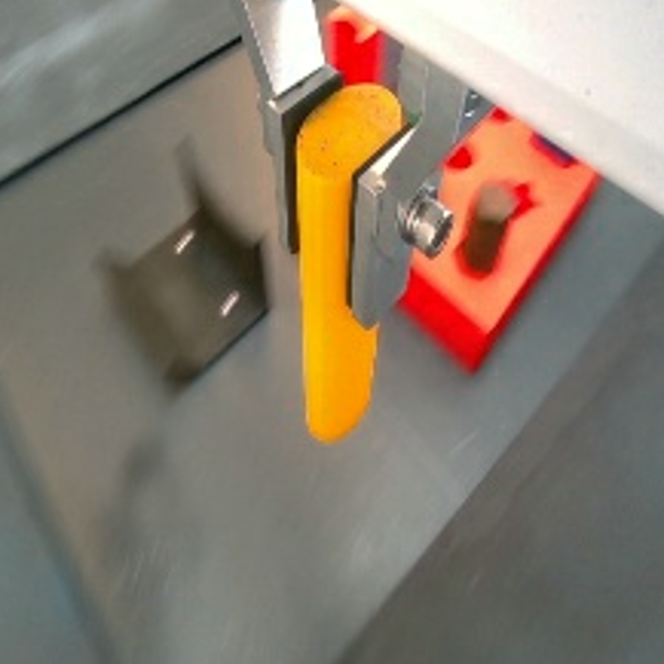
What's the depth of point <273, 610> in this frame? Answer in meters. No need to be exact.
0.33 meters
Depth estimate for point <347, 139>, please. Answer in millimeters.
124 millimeters
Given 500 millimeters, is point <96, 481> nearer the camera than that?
Yep
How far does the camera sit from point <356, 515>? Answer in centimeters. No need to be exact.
36 centimeters
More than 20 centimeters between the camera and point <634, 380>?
Yep
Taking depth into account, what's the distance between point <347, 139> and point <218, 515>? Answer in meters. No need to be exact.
0.29 meters
